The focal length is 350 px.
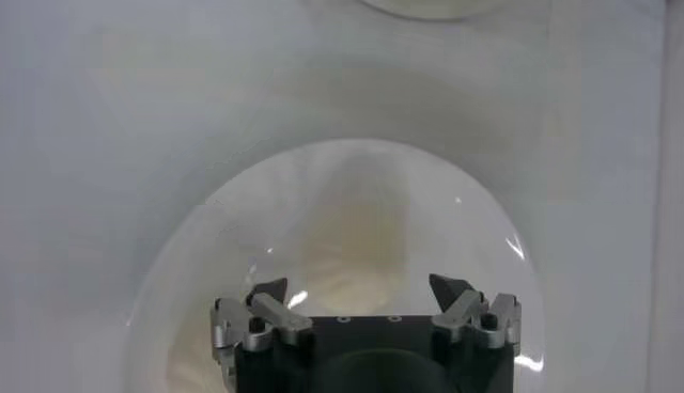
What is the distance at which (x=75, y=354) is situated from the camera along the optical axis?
0.730ft

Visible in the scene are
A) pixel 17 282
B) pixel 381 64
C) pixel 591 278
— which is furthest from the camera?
pixel 591 278

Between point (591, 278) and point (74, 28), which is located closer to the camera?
point (74, 28)

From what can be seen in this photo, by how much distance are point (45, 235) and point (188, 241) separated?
9.2 cm

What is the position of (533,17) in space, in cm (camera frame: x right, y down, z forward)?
(17.2, -16.8, 31.6)

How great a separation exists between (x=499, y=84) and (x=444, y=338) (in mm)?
242

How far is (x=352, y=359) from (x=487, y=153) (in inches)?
9.07

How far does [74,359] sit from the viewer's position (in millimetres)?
222

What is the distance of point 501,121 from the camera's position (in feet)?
1.00

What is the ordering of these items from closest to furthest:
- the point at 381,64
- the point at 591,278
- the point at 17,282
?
the point at 17,282 < the point at 381,64 < the point at 591,278

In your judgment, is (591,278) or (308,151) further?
(591,278)

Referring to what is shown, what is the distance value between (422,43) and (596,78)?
0.18 metres

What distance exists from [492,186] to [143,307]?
0.28 meters

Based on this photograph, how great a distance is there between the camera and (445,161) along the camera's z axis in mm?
264

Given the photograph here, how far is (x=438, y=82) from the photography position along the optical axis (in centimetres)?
29.1

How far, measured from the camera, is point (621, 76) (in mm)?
341

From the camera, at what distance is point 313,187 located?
245 millimetres

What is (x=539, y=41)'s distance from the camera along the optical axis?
1.041ft

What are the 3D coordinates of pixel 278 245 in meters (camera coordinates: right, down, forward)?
(-0.047, 0.030, 0.248)

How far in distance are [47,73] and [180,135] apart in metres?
0.09

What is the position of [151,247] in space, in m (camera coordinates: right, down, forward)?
(-0.130, 0.030, 0.235)

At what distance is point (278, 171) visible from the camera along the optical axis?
231 millimetres

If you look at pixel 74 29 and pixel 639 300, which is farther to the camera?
pixel 639 300
